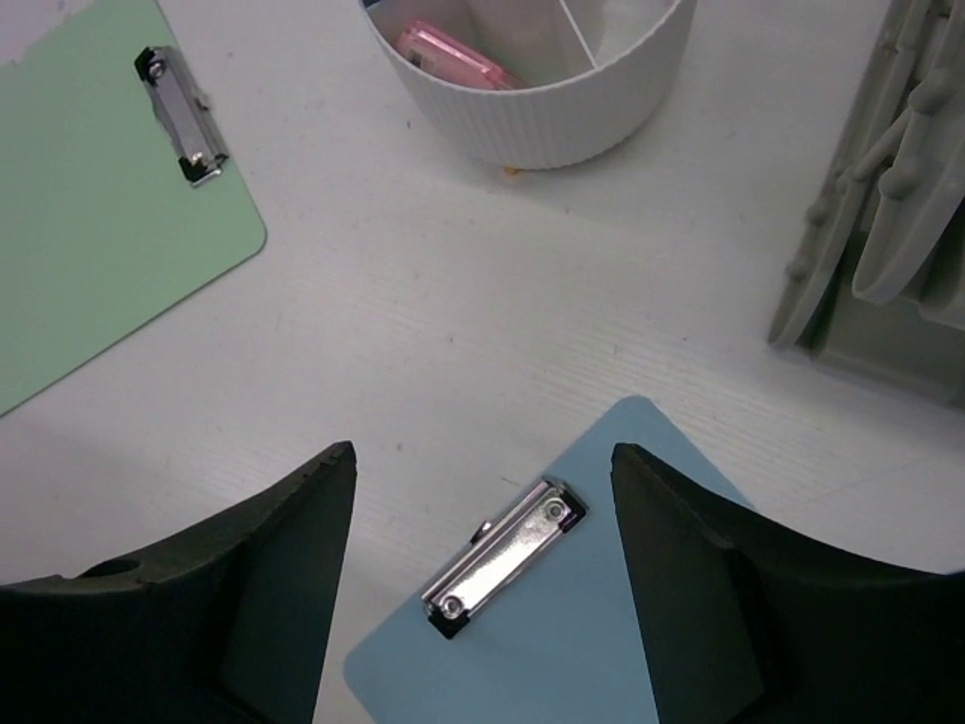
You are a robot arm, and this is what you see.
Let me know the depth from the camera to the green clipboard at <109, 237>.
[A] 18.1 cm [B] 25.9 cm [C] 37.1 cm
C
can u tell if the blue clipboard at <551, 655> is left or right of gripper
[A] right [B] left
A
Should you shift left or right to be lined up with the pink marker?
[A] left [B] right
A
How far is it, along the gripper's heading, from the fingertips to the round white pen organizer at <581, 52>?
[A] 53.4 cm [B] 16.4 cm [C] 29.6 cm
B
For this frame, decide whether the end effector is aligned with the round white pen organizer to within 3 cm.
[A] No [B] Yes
A
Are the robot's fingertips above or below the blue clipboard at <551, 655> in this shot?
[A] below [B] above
B
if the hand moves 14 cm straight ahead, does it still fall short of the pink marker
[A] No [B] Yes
B
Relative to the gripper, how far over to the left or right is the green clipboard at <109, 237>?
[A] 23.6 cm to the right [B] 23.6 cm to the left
B
